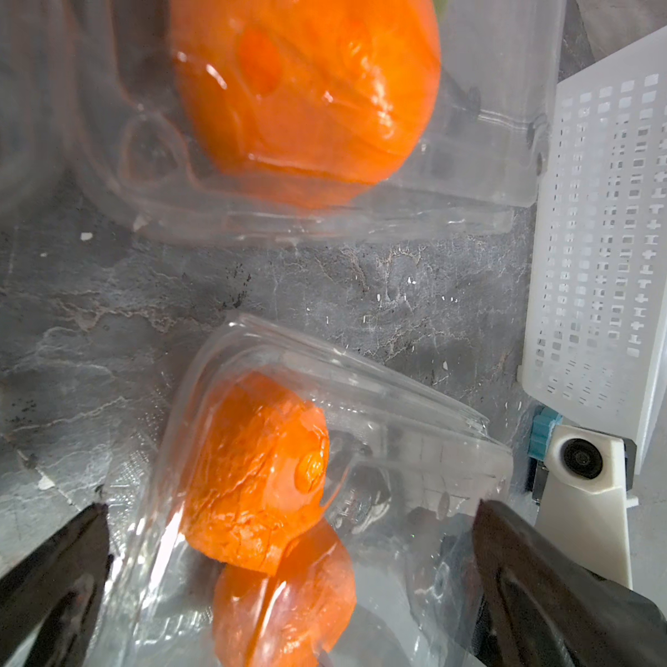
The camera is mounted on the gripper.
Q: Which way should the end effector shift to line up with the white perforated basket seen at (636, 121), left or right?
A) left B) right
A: B
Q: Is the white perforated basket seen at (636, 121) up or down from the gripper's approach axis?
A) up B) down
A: A
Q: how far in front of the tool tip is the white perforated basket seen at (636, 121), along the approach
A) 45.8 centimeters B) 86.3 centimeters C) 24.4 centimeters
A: C
